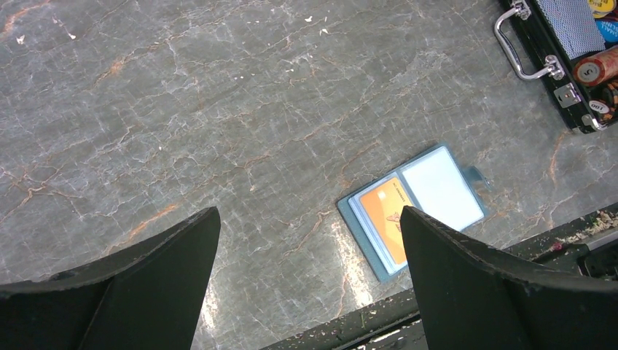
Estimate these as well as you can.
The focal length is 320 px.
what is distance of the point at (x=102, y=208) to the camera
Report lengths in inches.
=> 12.3 in.
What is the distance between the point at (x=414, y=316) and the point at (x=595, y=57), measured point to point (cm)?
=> 42.5 cm.
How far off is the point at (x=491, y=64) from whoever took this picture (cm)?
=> 44.1 cm.
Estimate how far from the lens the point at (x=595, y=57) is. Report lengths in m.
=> 0.426 m.
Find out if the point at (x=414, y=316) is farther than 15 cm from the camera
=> Yes.
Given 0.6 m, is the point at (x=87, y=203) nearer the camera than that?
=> Yes.
